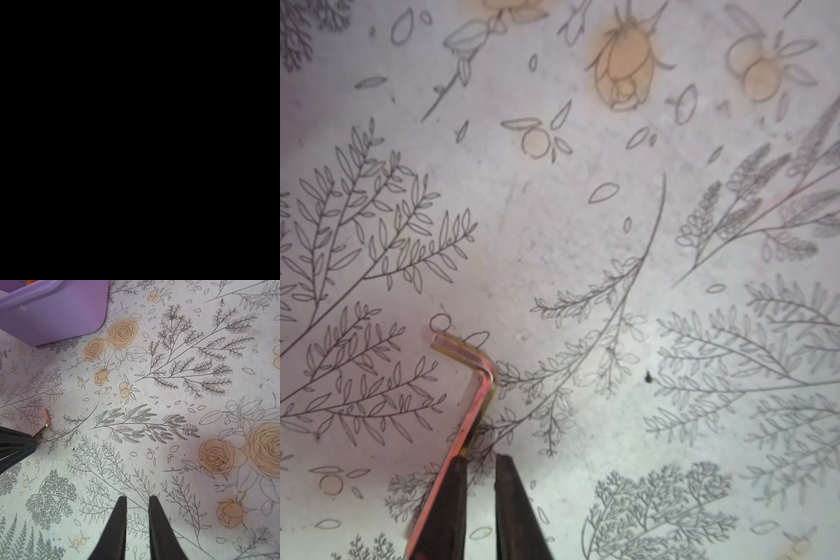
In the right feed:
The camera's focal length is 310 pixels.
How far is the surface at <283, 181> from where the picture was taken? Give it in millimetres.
About 71 mm
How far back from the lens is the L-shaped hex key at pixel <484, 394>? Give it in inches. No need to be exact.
About 4 in
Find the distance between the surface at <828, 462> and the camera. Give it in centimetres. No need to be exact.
About 13 cm
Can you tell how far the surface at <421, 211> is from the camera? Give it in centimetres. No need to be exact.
About 8 cm
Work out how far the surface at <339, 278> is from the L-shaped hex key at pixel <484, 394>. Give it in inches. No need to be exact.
About 2 in
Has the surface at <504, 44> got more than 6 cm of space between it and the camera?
Yes
